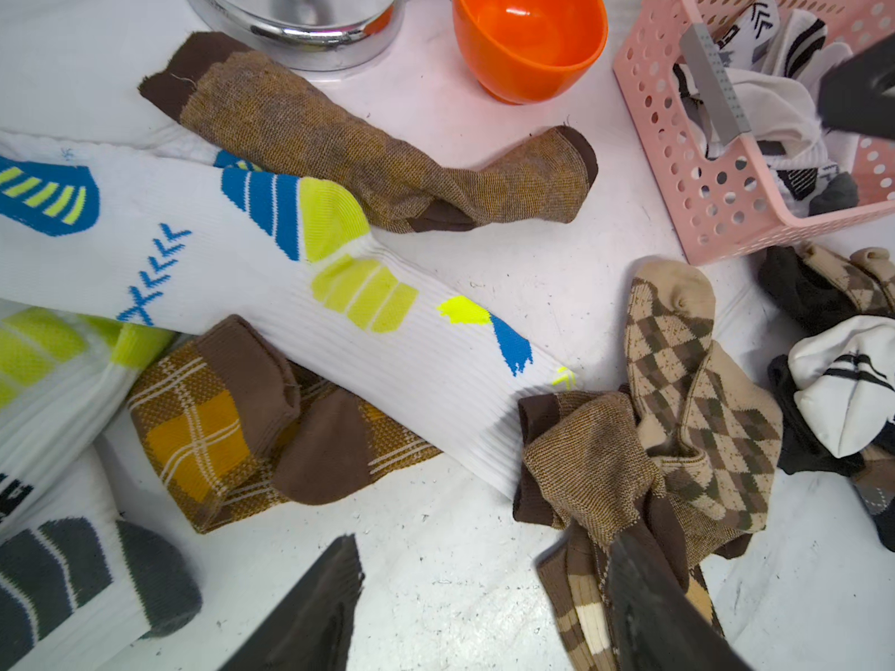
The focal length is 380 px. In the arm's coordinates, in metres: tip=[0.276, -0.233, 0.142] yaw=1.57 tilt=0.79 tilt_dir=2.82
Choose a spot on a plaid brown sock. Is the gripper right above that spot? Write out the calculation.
Plaid brown sock: at (217, 430)
Where the gripper would land: (402, 494)
Offset right in the picture ~ -0.088 m
Offset up in the picture ~ 0.031 m
Picture right, in the arm's axes = (cos(yaw), sin(yaw)) = (cos(1.57), sin(1.57)) = (0.001, 1.000)
Picture up, in the arm's axes = (-sin(yaw), cos(yaw)) = (-1.000, 0.001)
Move = offset right * picture right + offset up * picture up = -0.088 * (0.001, 1.000) + 0.031 * (-1.000, 0.001) = (-0.031, -0.088) m
New position = tip + move = (0.276, -0.233) + (-0.031, -0.088) = (0.245, -0.321) m
Distance to move = sqrt((-0.031)**2 + (-0.088)**2) = 0.093 m
Lined up (within 0.02 m)? 0.093 >= 0.02, so no
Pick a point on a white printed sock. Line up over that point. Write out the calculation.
White printed sock: at (240, 273)
Where the gripper would land: (402, 494)
Offset right in the picture ~ -0.090 m
Offset up in the picture ~ 0.104 m
Picture right, in the arm's axes = (cos(yaw), sin(yaw)) = (cos(1.57), sin(1.57)) = (0.001, 1.000)
Picture up, in the arm's axes = (-sin(yaw), cos(yaw)) = (-1.000, 0.001)
Move = offset right * picture right + offset up * picture up = -0.090 * (0.001, 1.000) + 0.104 * (-1.000, 0.001) = (-0.104, -0.090) m
New position = tip + move = (0.276, -0.233) + (-0.104, -0.090) = (0.172, -0.323) m
Distance to move = sqrt((-0.104)**2 + (-0.090)**2) = 0.138 m
Lined up before moving (within 0.02 m)? 0.138 >= 0.02, so no
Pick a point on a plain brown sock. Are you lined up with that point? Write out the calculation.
Plain brown sock: at (357, 157)
Where the gripper would land: (402, 494)
Offset right in the picture ~ -0.038 m
Offset up in the picture ~ 0.171 m
Picture right, in the arm's axes = (cos(yaw), sin(yaw)) = (cos(1.57), sin(1.57)) = (0.001, 1.000)
Picture up, in the arm's axes = (-sin(yaw), cos(yaw)) = (-1.000, 0.001)
Move = offset right * picture right + offset up * picture up = -0.038 * (0.001, 1.000) + 0.171 * (-1.000, 0.001) = (-0.171, -0.038) m
New position = tip + move = (0.276, -0.233) + (-0.171, -0.038) = (0.105, -0.271) m
Distance to move = sqrt((-0.171)**2 + (-0.038)**2) = 0.175 m
Lined up (within 0.02 m)? 0.175 >= 0.02, so no
